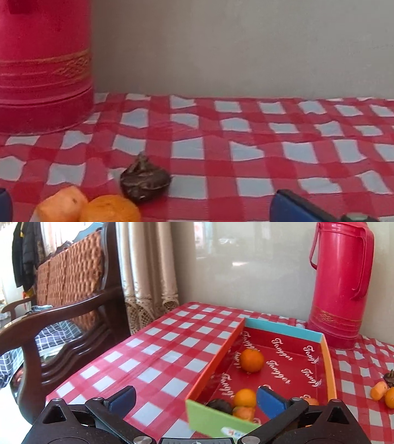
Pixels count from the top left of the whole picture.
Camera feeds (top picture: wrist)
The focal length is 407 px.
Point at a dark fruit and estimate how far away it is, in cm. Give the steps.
Pixel: (145, 179)
Opposite edges: (127, 167), (159, 196)
Span in the image = sqrt((159 - 127)**2 + (196 - 167)**2) = 43 px
Physical span ~ 3.3 cm
Distance = focal length * physical span / span in the image = 407 * 3.3 / 43 = 31.2 cm
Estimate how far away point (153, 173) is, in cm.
29.7
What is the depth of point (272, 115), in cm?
45.9
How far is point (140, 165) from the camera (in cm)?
30.4
